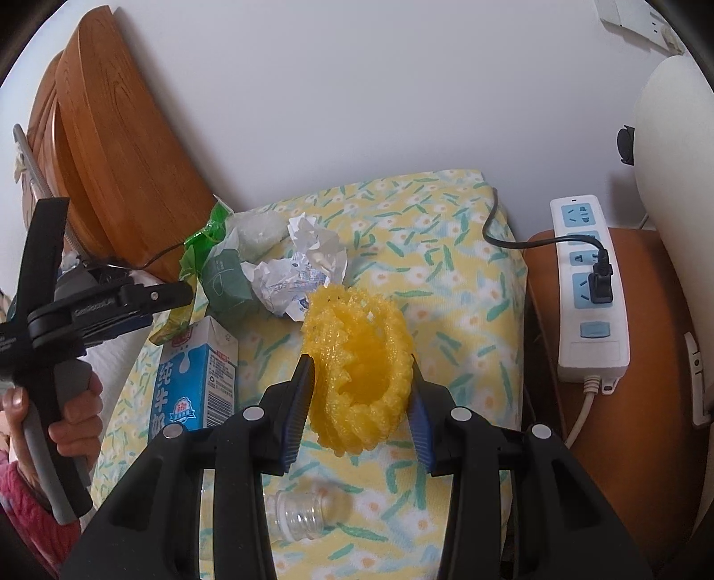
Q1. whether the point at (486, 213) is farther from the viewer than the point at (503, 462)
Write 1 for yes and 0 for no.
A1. 1

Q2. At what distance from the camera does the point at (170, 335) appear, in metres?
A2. 0.191 m

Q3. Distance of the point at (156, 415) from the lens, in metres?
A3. 0.149 m

